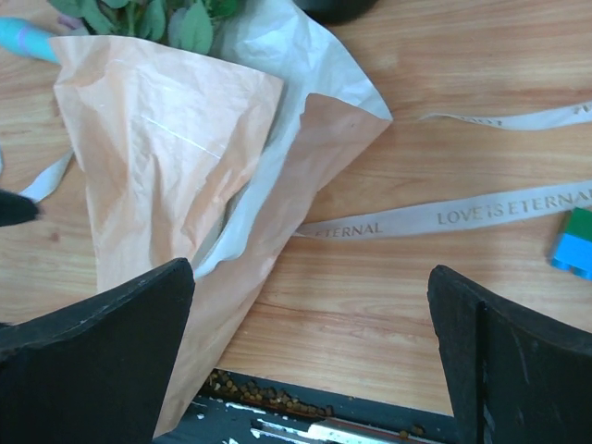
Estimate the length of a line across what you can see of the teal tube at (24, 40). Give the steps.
Real span: about 4.1 cm
Edge pixels: (20, 55), (31, 23)
Apparent span = sqrt((31 - 20)^2 + (55 - 23)^2) = 34 px
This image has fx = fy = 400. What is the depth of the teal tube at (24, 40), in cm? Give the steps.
Depth = focal length * real span / apparent span = 400 * 4.1 / 34 = 48.2 cm
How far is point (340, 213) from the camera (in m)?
0.355
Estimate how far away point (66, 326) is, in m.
0.084
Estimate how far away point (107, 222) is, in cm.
41.1
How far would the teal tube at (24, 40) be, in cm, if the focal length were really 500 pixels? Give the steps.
Depth = focal length * real span / apparent span = 500 * 4.1 / 34 = 60.3 cm
